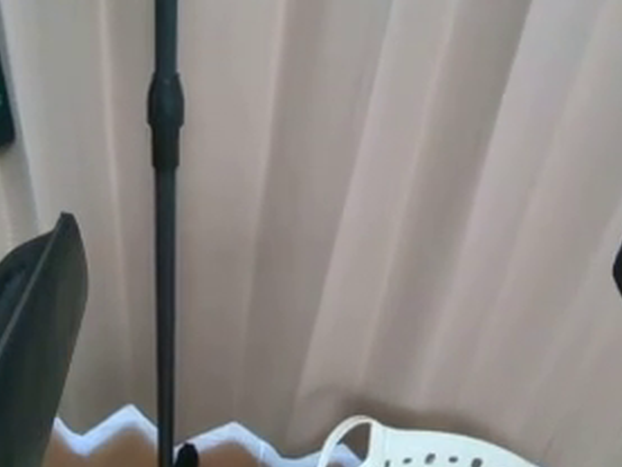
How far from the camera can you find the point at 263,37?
91.1 centimetres

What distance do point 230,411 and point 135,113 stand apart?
646 mm

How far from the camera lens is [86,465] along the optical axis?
4.314 ft

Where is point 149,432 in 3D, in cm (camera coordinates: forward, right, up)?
(139.1, -31.7, -39.0)

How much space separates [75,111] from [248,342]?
501mm

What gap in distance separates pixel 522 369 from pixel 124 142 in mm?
737

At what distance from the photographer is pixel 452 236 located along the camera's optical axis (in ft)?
3.358

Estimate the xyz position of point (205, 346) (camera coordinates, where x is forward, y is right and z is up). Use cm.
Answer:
(122.3, -18.0, -19.4)

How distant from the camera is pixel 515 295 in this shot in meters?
1.108

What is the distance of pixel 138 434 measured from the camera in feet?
4.552

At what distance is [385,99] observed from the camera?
2.992 ft

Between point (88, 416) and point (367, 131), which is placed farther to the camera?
point (88, 416)

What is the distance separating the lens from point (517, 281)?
1091 millimetres

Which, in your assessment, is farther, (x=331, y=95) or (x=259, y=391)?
(x=259, y=391)

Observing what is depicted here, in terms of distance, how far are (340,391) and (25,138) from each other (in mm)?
676

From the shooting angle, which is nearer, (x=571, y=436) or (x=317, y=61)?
(x=317, y=61)

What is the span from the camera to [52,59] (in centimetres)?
91.1

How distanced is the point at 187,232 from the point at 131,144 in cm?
14.5

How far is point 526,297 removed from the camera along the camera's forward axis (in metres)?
1.109

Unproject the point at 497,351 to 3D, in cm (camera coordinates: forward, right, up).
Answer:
(119.0, 30.7, -19.6)

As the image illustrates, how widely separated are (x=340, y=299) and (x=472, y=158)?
1.016 ft
